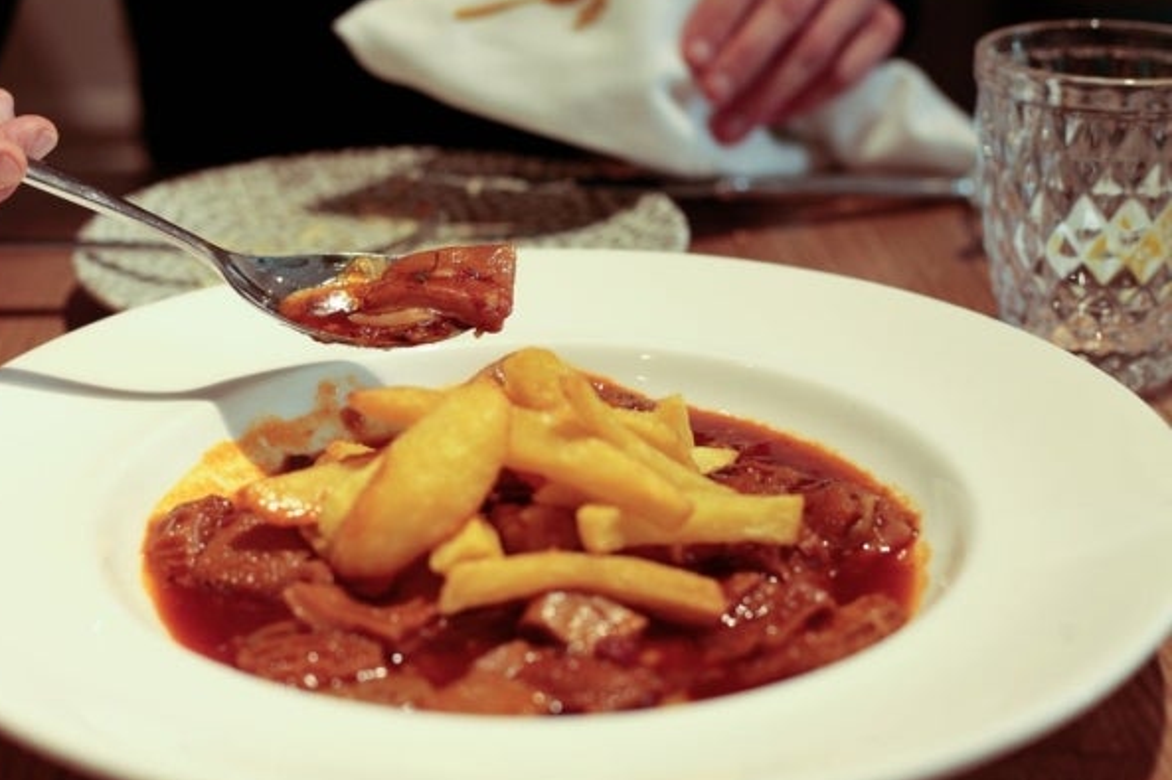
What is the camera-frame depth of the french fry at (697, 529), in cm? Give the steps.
Opposite edges: (576, 523), (803, 514)
Physical size across the view ≈ 5.4 cm
Size in pixels = sqrt((803 - 576)^2 + (523 - 514)^2) = 227 px
Focal length ≈ 1960 px
Distance = focal length * physical size / size in pixels = 1960 * 5.4 / 227 = 46.6 cm
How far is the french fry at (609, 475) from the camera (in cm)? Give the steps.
Opposite edges: (508, 432), (691, 506)
Physical size across the view ≈ 4.7 cm
Size in pixels = sqrt((691 - 508)^2 + (506 - 432)^2) = 197 px
Distance = focal length * physical size / size in pixels = 1960 * 4.7 / 197 = 46.8 cm
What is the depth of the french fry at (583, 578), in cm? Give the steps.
Opposite edges: (443, 580), (723, 591)
Physical size across the view ≈ 6.5 cm
Size in pixels = sqrt((723 - 443)^2 + (591 - 580)^2) = 280 px
Distance = focal length * physical size / size in pixels = 1960 * 6.5 / 280 = 45.5 cm
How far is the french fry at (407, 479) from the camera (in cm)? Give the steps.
Opposite edges: (337, 573), (509, 401)
Physical size across the view ≈ 5.7 cm
Size in pixels = sqrt((509 - 337)^2 + (573 - 401)^2) = 243 px
Distance = focal length * physical size / size in pixels = 1960 * 5.7 / 243 = 46.0 cm
